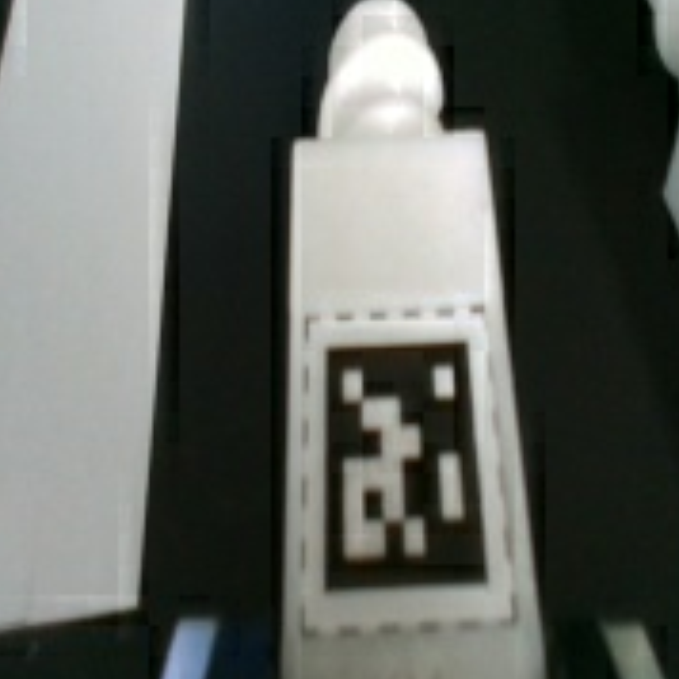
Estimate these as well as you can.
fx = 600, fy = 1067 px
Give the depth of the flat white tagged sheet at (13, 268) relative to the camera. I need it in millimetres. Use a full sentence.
In camera coordinates, the flat white tagged sheet at (13, 268) has a depth of 141 millimetres.
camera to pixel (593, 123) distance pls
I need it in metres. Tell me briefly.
The distance between the lens and pixel (593, 123) is 0.131 metres.
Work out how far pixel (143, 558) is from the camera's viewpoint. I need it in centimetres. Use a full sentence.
In this image, the depth of pixel (143, 558) is roughly 11.3 centimetres.
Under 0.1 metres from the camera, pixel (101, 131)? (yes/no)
no
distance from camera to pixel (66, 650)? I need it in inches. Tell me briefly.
Pixel (66, 650) is at a depth of 4.3 inches.
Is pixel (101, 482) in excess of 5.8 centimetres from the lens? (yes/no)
yes
